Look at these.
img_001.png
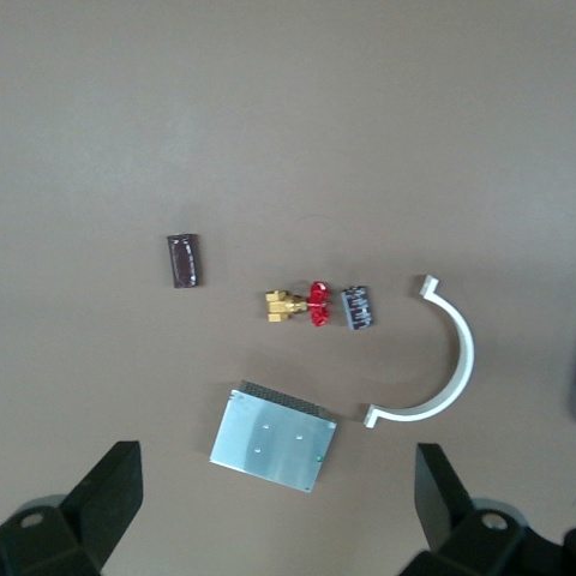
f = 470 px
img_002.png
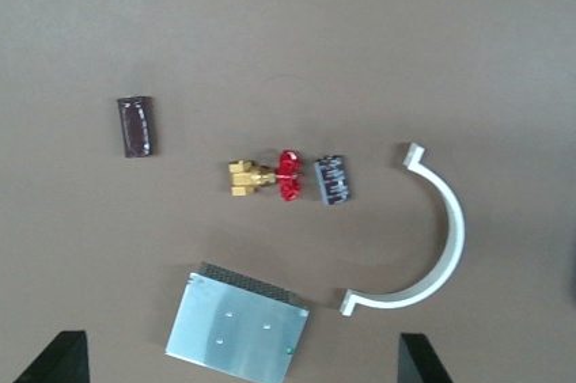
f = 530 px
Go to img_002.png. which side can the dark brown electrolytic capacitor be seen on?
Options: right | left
left
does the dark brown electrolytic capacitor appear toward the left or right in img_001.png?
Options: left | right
left
